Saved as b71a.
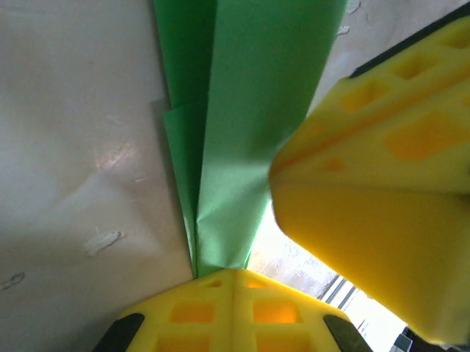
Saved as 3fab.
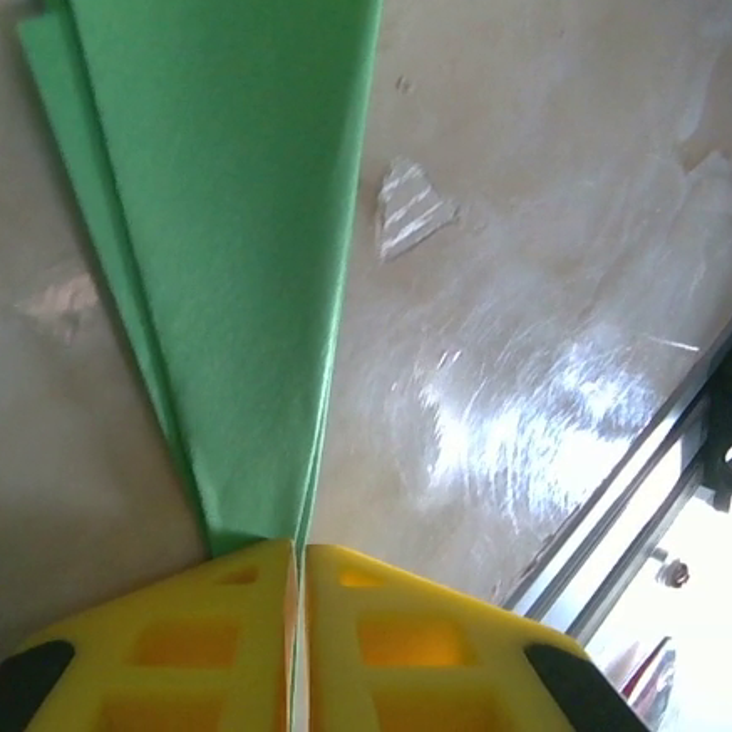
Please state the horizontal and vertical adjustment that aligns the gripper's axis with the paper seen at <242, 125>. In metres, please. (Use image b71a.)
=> Right 0.002 m; up 0.054 m.
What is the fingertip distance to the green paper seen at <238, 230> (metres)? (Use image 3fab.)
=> Approximately 0.052 m.
